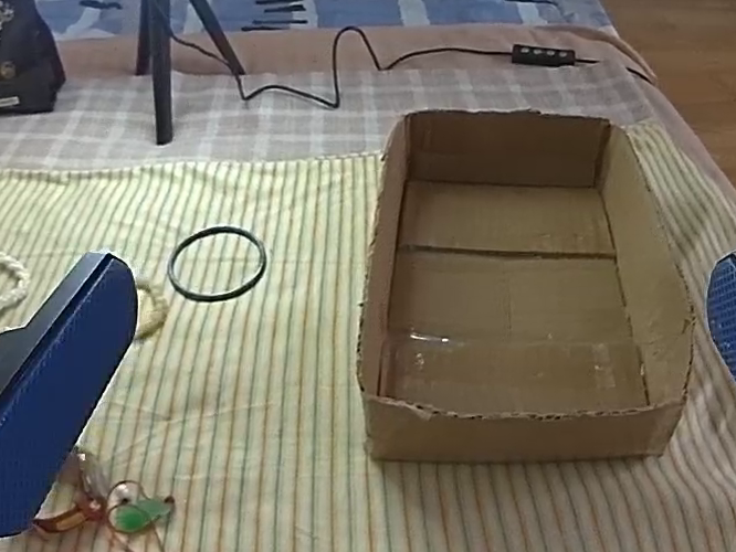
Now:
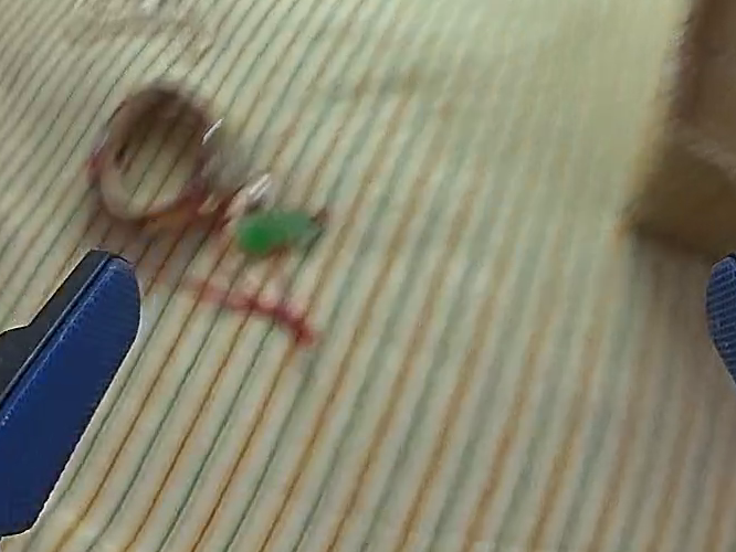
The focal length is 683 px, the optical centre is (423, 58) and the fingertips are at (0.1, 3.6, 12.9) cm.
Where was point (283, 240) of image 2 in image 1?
[149, 520]
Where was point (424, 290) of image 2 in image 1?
[251, 529]
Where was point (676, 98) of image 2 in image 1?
[360, 378]
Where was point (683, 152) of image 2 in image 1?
[388, 408]
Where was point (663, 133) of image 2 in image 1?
[370, 399]
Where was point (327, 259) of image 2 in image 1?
[182, 525]
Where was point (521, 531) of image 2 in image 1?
out of view
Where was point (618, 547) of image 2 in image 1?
out of view
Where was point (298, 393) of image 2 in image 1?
out of view
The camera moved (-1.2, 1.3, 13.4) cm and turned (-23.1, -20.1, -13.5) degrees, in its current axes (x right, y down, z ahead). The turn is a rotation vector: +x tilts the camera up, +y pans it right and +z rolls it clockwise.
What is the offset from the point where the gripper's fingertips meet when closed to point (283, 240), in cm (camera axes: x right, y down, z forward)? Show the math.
Same point in image 1: (149, 520)
Lens distortion: too large to triangulate
Estimated depth ~ 23.2 cm
Right of the camera ~ -5.0 cm
Down from the camera ~ 6.5 cm
Offset = (right, down, depth) - fingertips = (-5.0, 6.5, 23.2) - (0.1, 3.6, 12.9) = (-5.1, 2.9, 10.3) cm
Between the fingers? no
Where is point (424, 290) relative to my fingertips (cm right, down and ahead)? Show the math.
Same point in image 1: (251, 529)
Lens distortion: too large to triangulate
Estimated depth ~ 22.1 cm
Right of the camera ~ 0.0 cm
Down from the camera ~ 7.8 cm
Offset = (right, down, depth) - fingertips = (0.0, 7.8, 22.1) - (0.1, 3.6, 12.9) = (-0.1, 4.2, 9.2) cm
Between the fingers? no
